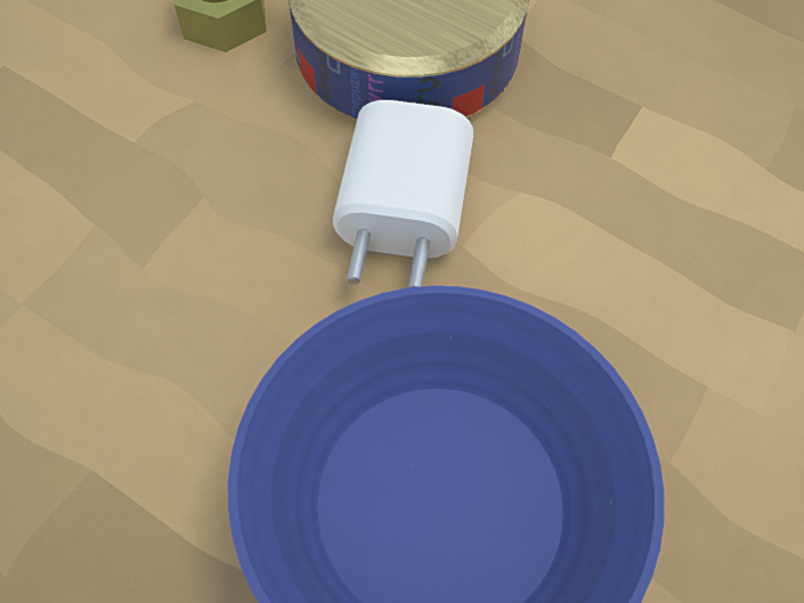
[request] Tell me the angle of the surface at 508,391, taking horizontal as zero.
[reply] 55°
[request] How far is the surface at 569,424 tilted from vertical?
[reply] 35°
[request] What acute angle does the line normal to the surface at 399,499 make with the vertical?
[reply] 0°
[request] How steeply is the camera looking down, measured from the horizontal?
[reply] 61°
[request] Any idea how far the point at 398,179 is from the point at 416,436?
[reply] 3 in
